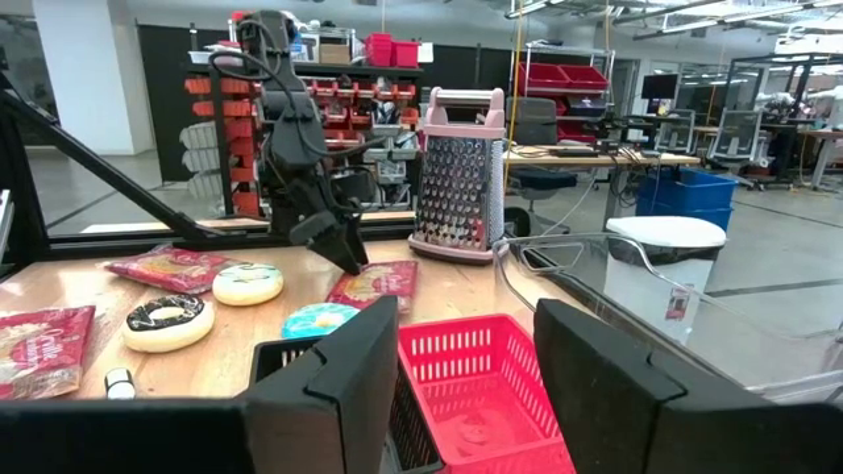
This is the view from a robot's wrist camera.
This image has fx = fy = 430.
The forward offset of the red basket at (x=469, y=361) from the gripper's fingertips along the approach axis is 0.226m.
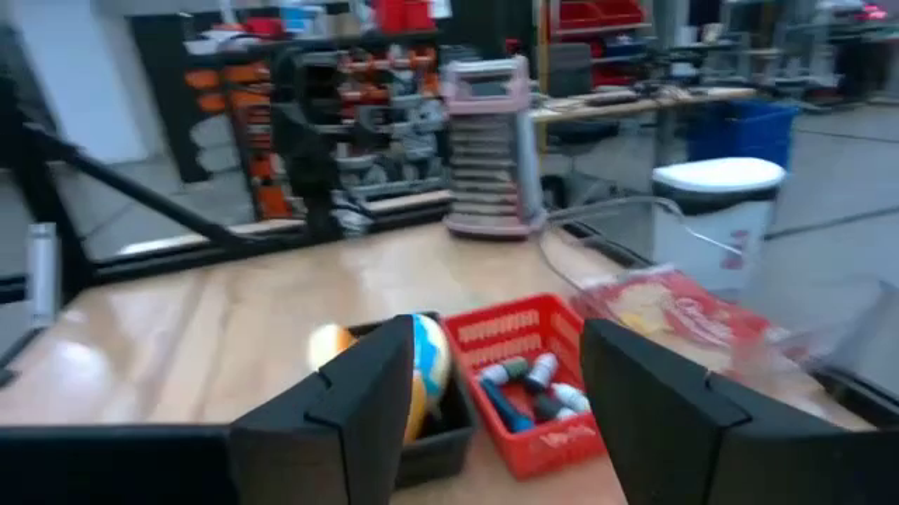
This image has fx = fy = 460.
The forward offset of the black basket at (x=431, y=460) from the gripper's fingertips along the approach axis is 0.134m.
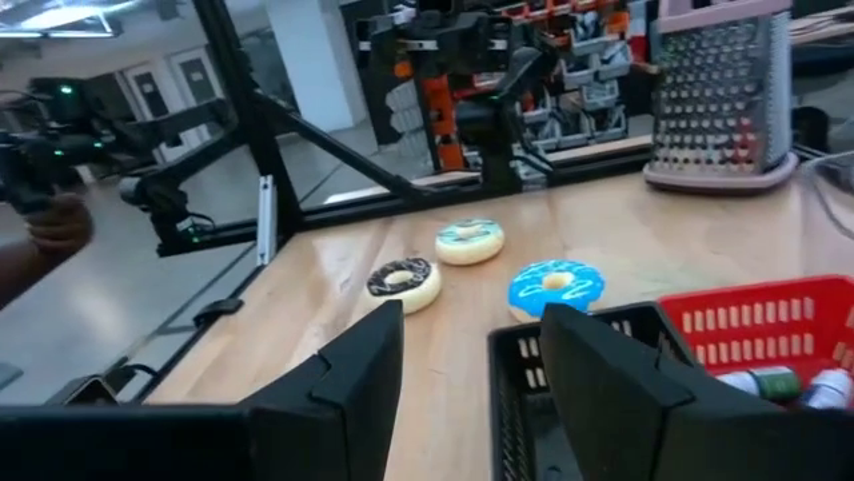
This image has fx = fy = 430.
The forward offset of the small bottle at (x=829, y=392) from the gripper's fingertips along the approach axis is 0.096m.
